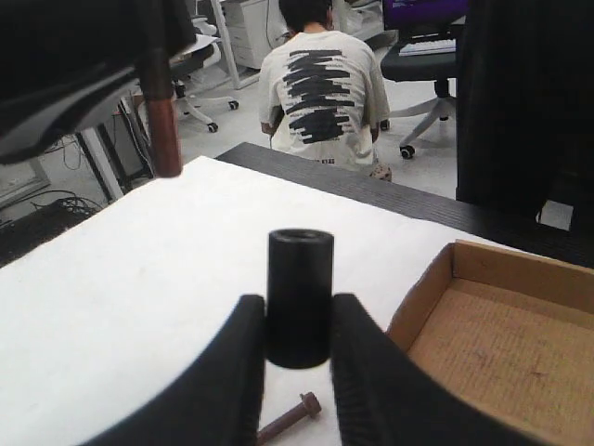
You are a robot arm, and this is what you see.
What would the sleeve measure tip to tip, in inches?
About 1.4in.
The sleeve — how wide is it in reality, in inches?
About 0.7in.
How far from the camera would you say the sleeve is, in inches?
About 4.4in.
